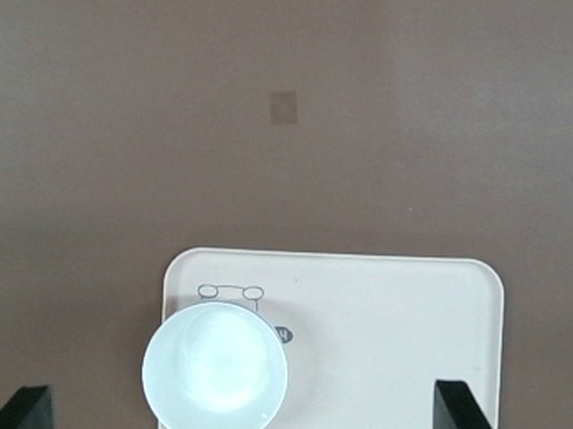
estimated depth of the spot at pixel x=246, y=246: 58.7 centimeters
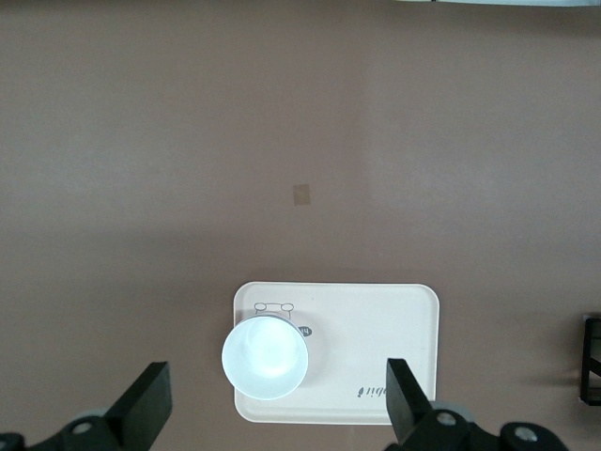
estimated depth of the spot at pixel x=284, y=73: 52.4 centimeters
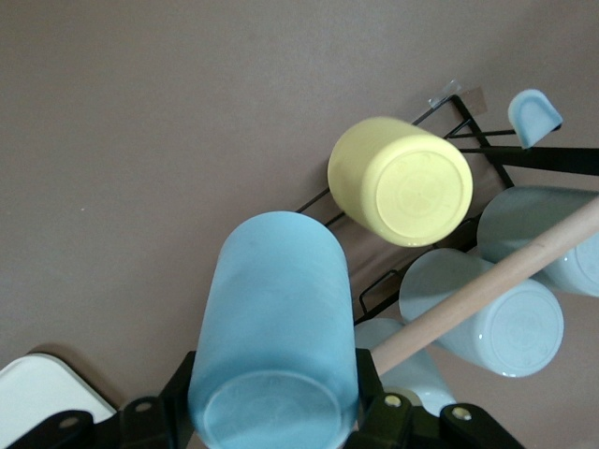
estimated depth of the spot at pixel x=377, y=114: 32.5 centimeters
